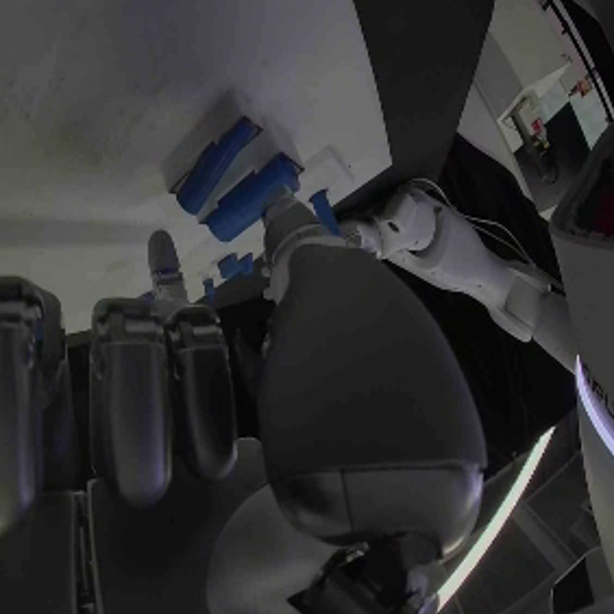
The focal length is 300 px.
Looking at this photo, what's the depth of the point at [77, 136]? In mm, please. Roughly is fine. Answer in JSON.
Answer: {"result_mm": 82}
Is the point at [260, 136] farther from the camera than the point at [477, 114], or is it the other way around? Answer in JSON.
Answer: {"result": "point at [477, 114]"}
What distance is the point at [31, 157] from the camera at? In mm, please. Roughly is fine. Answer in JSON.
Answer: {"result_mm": 73}
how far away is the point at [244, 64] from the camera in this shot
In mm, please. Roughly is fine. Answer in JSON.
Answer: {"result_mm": 104}
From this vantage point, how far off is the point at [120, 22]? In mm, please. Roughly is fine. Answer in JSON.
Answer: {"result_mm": 59}
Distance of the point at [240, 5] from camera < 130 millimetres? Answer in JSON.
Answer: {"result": true}
